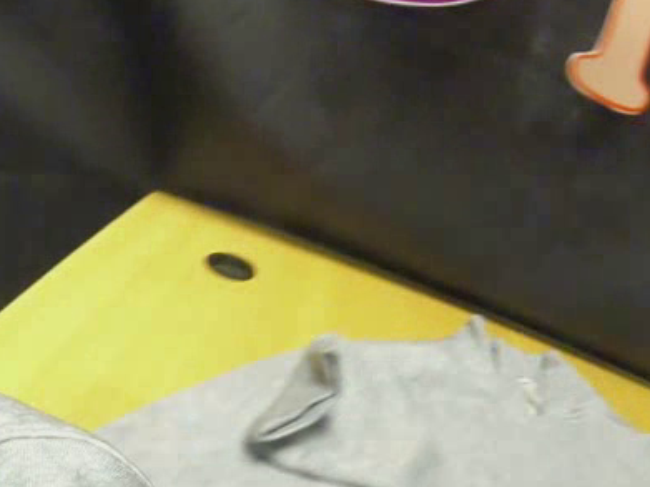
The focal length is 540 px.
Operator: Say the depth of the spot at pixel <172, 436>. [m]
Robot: 0.283
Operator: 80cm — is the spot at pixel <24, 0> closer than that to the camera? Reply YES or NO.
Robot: YES
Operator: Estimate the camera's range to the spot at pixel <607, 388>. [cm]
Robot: 59.4
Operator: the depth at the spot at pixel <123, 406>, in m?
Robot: 0.308
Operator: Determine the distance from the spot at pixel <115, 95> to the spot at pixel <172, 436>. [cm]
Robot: 43.0
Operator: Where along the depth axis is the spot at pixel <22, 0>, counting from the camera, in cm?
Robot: 43.2
